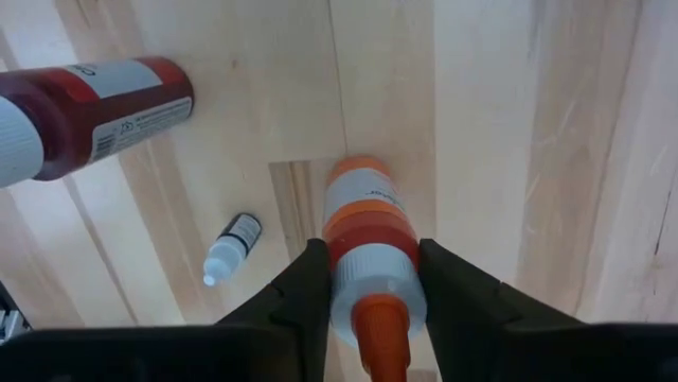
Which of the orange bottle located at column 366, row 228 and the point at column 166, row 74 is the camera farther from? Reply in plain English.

The point at column 166, row 74, by depth.

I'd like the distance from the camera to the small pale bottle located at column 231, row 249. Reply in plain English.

The camera is 0.176 meters from the small pale bottle located at column 231, row 249.

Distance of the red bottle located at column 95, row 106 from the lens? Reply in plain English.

0.118 meters.

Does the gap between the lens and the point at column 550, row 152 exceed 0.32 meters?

no

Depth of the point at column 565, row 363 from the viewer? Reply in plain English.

0.044 meters or so.

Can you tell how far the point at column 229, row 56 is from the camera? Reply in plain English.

Depth: 0.164 meters.

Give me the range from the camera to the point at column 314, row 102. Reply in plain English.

Roughly 0.168 meters from the viewpoint.

